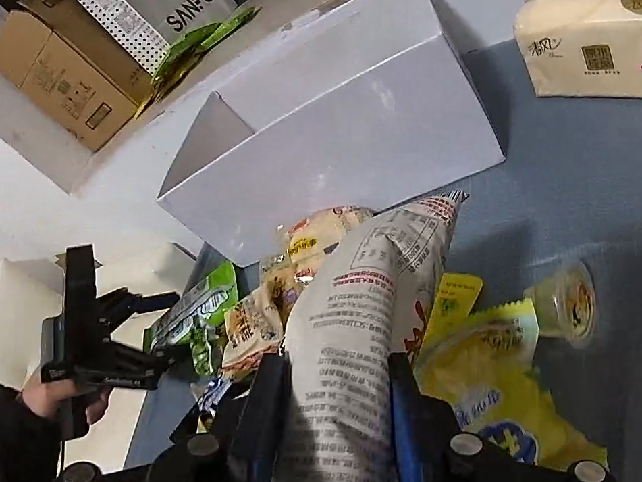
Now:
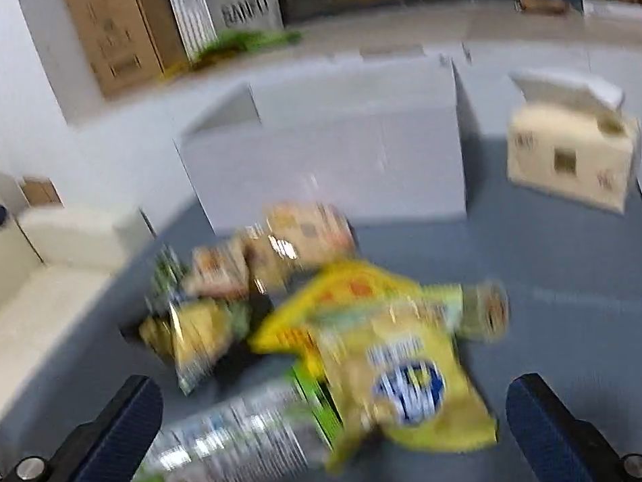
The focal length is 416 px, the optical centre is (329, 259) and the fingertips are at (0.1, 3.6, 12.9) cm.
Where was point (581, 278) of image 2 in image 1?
out of view
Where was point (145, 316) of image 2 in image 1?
[194, 412]
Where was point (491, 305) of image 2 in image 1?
[574, 302]
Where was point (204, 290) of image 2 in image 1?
[238, 360]
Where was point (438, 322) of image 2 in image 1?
[513, 346]
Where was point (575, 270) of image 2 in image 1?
out of view
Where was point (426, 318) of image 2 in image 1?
[497, 345]
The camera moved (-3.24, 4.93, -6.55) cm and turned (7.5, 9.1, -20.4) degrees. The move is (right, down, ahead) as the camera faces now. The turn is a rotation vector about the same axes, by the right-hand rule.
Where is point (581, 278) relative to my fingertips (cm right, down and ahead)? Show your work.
In image 1: out of view, so can't triangulate
Depth ≈ 29.0 cm
Right of the camera ≈ 20.2 cm
Down from the camera ≈ 1.5 cm
From the fingertips = (right, down, depth) − fingertips = (20.2, 1.5, 29.0) − (0.1, 3.6, 12.9) = (20.1, -2.1, 16.1) cm
If I closed now, would that point be between the fingertips? no
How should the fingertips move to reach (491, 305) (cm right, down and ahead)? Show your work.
In image 1: (574, 302)
Lens distortion: significant, but it mostly cancels in the depth
Corrected for the turn = (574, 302) rotated by (-7.5, -9.1, 20.4) degrees = (462, 421)
Shift in y = 421 − 305 = 116 px
Pixels from centre = 421 − 259 = 162 px
Depth = (focal length × move down − pixels from centre × move ahead) ÷ shift = (416 × 4.93 − 162 × (-6.55)) ÷ 116 = (2050.88 − (-1061.1)) ÷ 116 = 3111.98 ÷ 116 = 26.8 cm
Right of the camera ≈ 11.1 cm
Down from the camera ≈ 3.2 cm
From the fingertips = (right, down, depth) − fingertips = (11.1, 3.2, 26.8) − (0.1, 3.6, 12.9) = (11.0, -0.4, 13.9) cm
If I closed now, would that point be between the fingertips? no
